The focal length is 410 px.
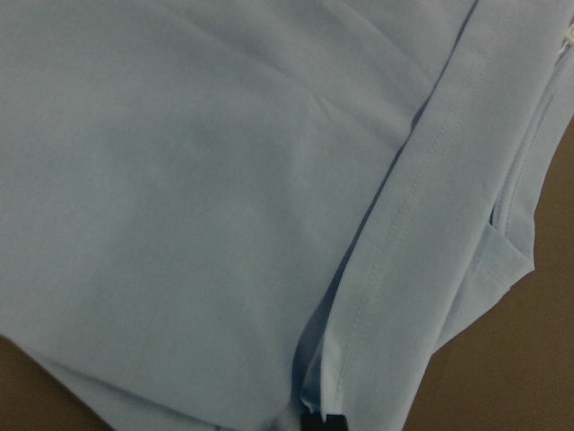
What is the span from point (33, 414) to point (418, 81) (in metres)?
0.21

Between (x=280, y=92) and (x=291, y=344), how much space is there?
0.359 feet

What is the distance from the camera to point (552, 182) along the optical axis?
0.705 feet

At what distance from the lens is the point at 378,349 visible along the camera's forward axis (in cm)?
17.2

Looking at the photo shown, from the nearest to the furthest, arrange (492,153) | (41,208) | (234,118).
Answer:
(41,208)
(234,118)
(492,153)

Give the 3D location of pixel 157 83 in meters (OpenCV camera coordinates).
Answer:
(-0.055, -0.055, 0.174)

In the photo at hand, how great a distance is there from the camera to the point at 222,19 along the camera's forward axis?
0.601ft

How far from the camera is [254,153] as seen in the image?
17.9cm

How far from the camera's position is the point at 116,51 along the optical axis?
0.17 meters

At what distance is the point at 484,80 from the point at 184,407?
203 millimetres

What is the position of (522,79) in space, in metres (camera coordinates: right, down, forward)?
(0.119, -0.069, 0.210)

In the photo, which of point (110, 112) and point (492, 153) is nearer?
point (110, 112)

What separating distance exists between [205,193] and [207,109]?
0.120ft

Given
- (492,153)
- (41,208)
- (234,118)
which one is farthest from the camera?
(492,153)

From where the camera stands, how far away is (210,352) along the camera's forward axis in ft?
0.54

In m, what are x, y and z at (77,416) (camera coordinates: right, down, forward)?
(-0.078, 0.074, 0.152)

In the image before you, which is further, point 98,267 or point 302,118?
point 302,118

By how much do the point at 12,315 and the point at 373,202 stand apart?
150 mm

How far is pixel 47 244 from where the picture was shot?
15.6 centimetres

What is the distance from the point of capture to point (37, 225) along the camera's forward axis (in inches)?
6.14

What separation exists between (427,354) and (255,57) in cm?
14.9

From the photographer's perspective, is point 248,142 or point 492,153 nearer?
point 248,142

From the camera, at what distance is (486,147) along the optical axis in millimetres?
201
